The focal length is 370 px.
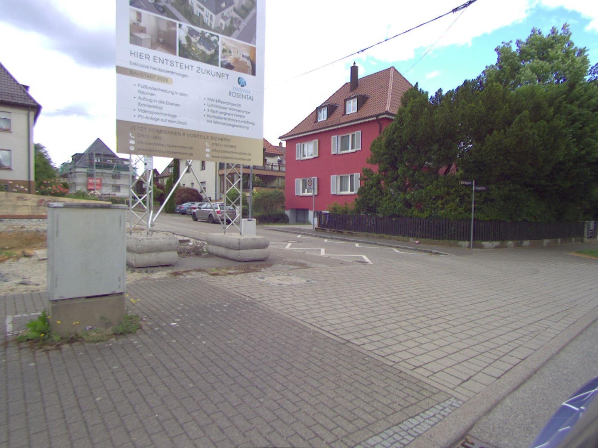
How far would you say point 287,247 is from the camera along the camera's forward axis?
13.5 m

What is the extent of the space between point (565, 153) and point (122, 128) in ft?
51.5

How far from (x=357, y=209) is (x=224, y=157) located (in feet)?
37.4

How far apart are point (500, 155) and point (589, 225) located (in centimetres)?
1323

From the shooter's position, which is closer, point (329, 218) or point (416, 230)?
point (416, 230)

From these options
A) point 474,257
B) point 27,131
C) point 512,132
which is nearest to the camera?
point 474,257

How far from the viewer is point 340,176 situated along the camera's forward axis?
27537 mm

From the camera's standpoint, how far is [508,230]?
54.9 feet

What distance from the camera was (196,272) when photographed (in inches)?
298

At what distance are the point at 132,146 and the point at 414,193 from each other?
41.5 feet

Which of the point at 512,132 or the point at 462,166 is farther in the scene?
the point at 462,166

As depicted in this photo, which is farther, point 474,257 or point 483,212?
point 483,212

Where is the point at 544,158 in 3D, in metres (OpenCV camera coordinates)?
(9.64, -2.48, 15.22)

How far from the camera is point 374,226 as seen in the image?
62.2 ft

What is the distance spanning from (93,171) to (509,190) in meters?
72.4

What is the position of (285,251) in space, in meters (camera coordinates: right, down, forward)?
(-0.46, 0.88, 12.25)

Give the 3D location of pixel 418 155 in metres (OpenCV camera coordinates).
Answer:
(5.18, -2.88, 16.56)

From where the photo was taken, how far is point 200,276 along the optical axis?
23.8ft

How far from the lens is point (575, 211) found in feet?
70.2

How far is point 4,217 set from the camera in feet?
79.2

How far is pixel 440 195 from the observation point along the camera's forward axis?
54.5 feet

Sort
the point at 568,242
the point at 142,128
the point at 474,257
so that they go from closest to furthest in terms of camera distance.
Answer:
the point at 142,128 < the point at 474,257 < the point at 568,242

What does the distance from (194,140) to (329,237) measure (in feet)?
35.4
